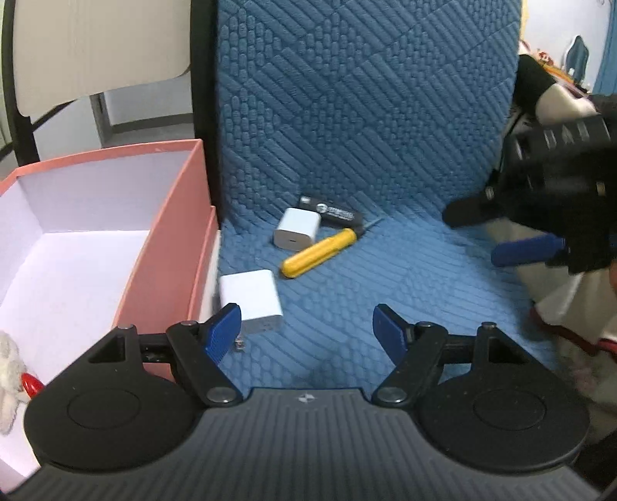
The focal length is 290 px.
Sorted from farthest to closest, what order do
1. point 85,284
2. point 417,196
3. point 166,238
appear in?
1. point 417,196
2. point 85,284
3. point 166,238

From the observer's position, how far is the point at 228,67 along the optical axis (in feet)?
0.80

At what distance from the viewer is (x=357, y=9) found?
0.733 ft

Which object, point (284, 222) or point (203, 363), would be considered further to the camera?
point (284, 222)

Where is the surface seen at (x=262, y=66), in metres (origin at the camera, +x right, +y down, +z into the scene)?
(-0.049, -0.178, 0.252)

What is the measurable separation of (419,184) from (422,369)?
0.33m

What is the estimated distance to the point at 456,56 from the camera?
25.8 centimetres

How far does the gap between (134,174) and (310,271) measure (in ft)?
0.76

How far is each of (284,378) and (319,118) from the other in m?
0.26

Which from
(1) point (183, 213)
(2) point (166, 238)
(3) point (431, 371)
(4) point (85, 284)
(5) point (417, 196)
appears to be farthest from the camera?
(5) point (417, 196)

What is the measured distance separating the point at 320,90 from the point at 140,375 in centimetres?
29.7

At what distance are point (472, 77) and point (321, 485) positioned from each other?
0.40 m

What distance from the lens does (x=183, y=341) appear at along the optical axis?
0.08 m

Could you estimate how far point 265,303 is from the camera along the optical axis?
24.8 centimetres

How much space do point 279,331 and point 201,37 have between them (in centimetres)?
30.1

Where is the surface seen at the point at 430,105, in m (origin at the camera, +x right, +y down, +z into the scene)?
(0.141, -0.163, 0.296)

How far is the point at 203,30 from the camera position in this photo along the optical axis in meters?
0.22

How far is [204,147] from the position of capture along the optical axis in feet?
0.96

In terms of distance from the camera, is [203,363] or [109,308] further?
[109,308]

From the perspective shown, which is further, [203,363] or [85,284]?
[85,284]

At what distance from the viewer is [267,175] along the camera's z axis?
326 millimetres

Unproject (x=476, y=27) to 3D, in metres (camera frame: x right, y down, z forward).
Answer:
(0.199, -0.259, 0.232)

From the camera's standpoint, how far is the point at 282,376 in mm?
225
